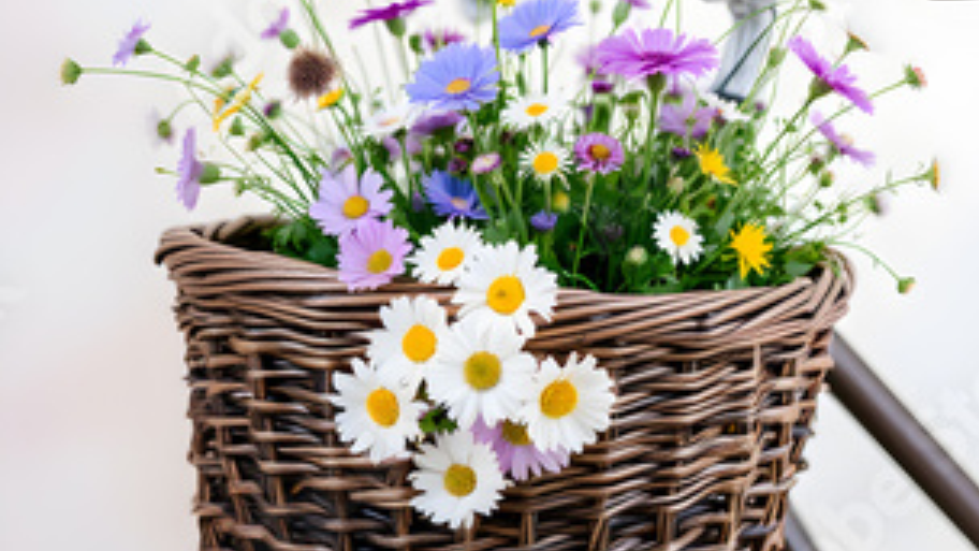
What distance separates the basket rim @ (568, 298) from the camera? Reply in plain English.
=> I'd estimate 1.42 m.
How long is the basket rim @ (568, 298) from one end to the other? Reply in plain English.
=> Roughly 0.36 m.
